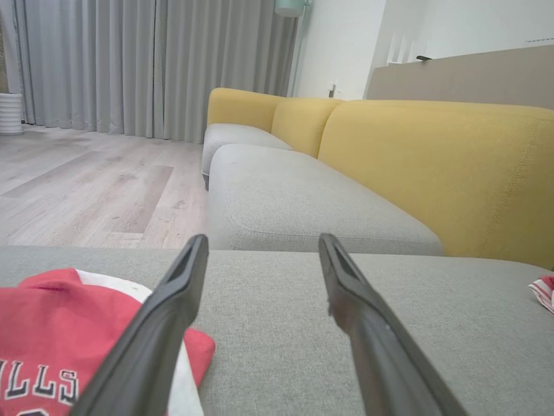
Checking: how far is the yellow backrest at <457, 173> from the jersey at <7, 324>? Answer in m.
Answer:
Approximately 0.885 metres
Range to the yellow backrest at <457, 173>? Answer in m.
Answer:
Approximately 0.753 metres
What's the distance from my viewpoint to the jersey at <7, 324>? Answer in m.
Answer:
Approximately 0.143 metres
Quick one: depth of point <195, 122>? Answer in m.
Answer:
Approximately 3.379 metres
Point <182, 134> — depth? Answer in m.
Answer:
Approximately 3.384 metres
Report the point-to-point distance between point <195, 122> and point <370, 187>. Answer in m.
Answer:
Approximately 2.799 metres
